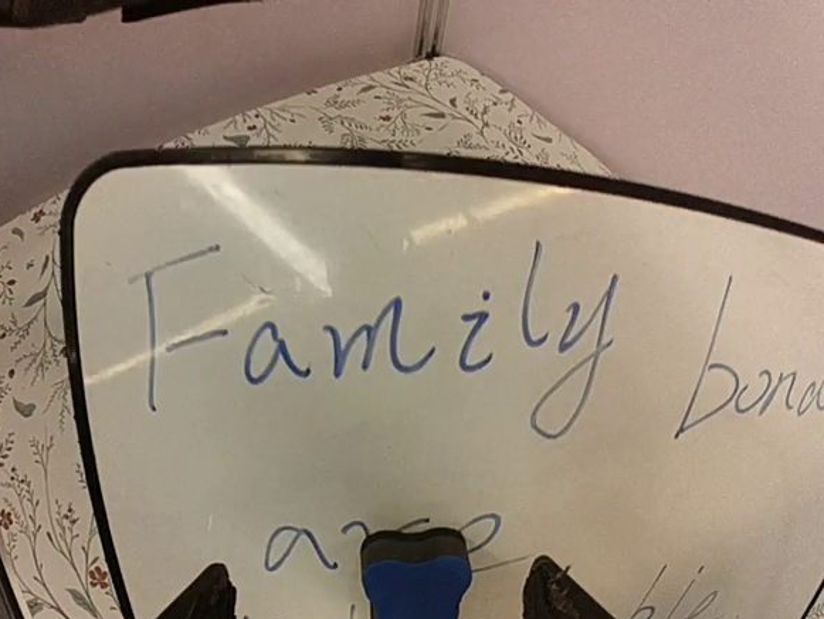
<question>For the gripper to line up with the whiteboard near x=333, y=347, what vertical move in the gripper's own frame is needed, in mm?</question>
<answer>up: 21</answer>
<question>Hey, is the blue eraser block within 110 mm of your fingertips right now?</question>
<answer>Yes</answer>
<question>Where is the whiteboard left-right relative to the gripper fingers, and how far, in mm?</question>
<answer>left: 13</answer>
